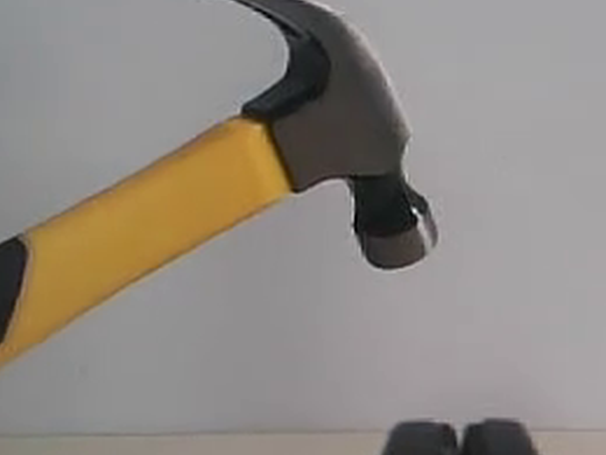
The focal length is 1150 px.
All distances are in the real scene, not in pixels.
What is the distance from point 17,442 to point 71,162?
0.641 ft

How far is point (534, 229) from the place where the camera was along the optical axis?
0.657 metres

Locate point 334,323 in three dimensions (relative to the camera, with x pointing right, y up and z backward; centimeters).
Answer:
(1.9, -5.9, -70.9)

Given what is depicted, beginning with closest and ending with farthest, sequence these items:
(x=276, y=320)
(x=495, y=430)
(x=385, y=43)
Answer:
(x=495, y=430), (x=385, y=43), (x=276, y=320)

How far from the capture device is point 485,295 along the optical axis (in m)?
0.678

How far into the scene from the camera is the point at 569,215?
2.129ft

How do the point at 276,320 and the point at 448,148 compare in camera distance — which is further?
the point at 276,320

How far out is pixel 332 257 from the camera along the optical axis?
694 mm

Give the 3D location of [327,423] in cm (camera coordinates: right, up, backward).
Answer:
(1.6, -12.3, -73.4)

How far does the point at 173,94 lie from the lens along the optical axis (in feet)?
2.241

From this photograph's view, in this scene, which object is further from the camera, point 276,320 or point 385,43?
point 276,320

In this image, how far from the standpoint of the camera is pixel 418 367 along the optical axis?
705 mm

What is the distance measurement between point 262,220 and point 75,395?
0.592ft

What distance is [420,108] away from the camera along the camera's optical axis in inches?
25.56

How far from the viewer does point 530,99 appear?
63.1 centimetres

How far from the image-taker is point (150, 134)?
696mm

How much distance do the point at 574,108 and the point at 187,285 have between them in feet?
0.861

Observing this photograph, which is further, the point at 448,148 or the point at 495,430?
the point at 448,148

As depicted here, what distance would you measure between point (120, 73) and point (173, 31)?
4.3 centimetres

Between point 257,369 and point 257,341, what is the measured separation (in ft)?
0.064

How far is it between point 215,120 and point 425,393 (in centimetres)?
21.0

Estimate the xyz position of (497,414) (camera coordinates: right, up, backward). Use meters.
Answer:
(0.120, -0.115, -0.704)

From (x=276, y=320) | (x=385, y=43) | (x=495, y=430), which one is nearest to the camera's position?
(x=495, y=430)
